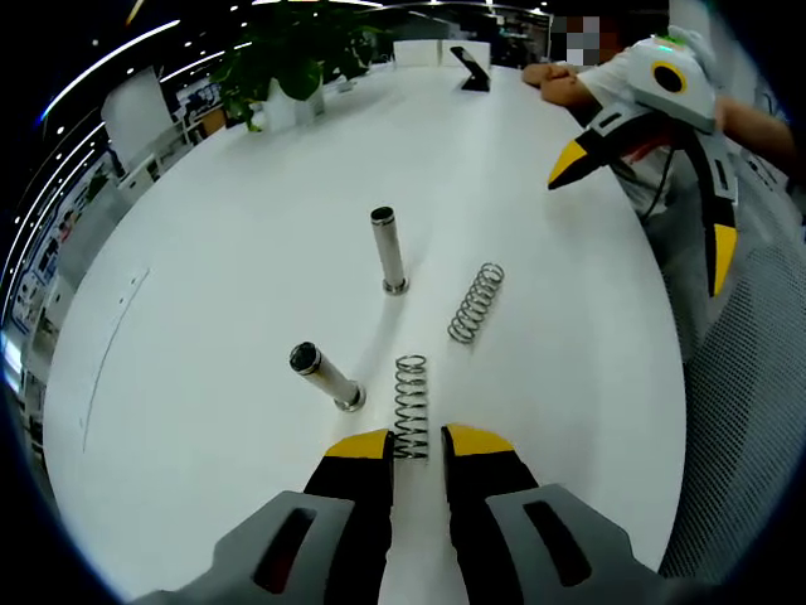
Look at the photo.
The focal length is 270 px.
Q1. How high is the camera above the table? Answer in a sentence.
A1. It's 13.9cm up.

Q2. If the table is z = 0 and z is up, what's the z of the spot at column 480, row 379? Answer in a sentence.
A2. Its height is 0.0cm.

